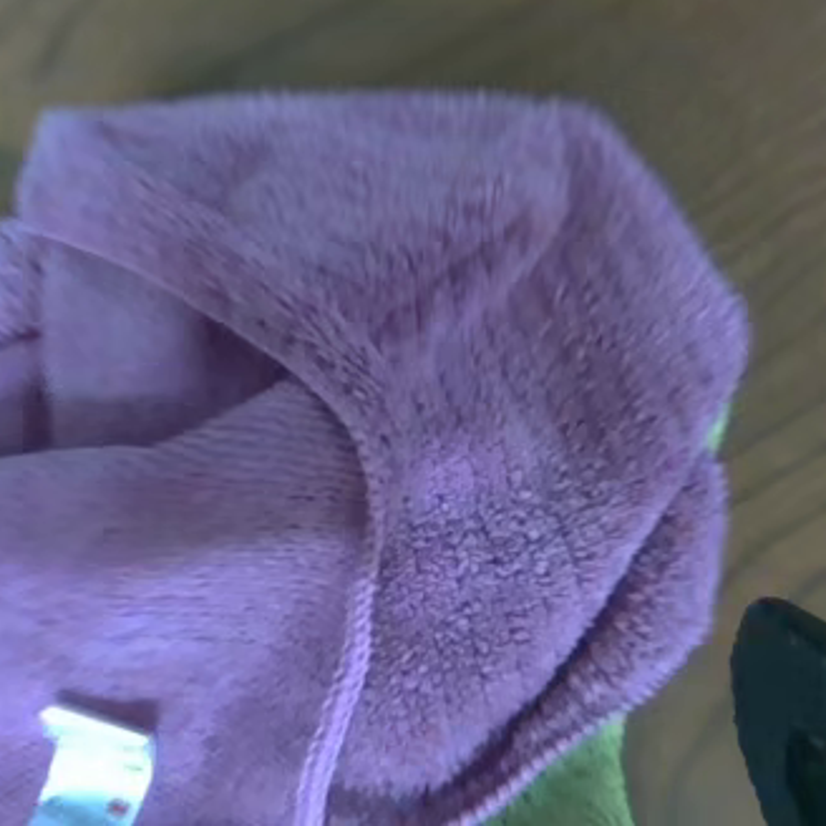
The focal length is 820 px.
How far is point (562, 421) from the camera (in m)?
0.168
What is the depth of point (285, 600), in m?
0.146
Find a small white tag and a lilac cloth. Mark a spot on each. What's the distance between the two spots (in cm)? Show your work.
Small white tag: pixel (101, 771), depth ≈ 16.3 cm
Lilac cloth: pixel (270, 411), depth ≈ 14.4 cm
Offset in the image plane ≈ 8.1 cm
Depth offset = 16.3 - 14.4 = 1.9 cm
Distance = √(offset in the image plane² + depth offset²) = √(8.1² + 1.9²) = 8.3 cm
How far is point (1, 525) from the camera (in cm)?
15.0
